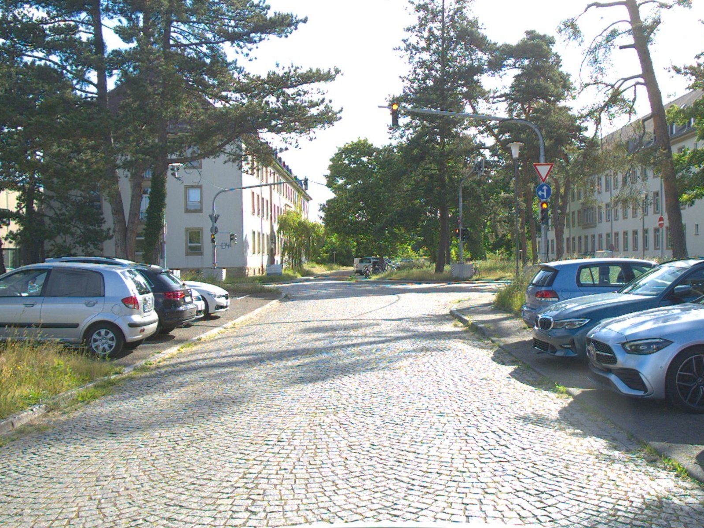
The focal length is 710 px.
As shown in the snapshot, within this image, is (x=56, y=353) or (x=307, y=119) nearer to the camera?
(x=56, y=353)

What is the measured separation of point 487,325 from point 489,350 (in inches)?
123

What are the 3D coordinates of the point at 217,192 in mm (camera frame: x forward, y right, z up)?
(61033, -11412, 5754)

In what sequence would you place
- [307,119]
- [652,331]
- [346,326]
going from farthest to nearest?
[307,119] > [346,326] > [652,331]

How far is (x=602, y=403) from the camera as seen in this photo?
755 cm

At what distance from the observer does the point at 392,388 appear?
846 centimetres

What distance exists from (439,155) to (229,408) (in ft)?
155

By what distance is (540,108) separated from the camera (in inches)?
1945

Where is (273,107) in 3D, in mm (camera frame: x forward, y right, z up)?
(31707, -3479, 6644)

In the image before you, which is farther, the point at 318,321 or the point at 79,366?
the point at 318,321

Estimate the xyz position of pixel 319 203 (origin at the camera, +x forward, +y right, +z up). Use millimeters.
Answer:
(69421, -3142, 5631)

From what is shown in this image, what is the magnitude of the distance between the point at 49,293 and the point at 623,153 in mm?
27181

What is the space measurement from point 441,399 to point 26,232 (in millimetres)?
51463

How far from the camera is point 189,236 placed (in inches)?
2412

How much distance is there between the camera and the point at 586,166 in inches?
1185

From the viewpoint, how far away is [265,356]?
1171 cm

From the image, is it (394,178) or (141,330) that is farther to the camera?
(394,178)

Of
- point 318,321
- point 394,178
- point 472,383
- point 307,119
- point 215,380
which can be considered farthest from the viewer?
point 394,178

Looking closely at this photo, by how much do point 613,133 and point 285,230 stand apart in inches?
1990

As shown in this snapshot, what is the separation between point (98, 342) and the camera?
11813 mm

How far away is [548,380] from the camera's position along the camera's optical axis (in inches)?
362

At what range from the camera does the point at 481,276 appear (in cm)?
4857

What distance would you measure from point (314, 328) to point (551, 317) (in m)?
7.16
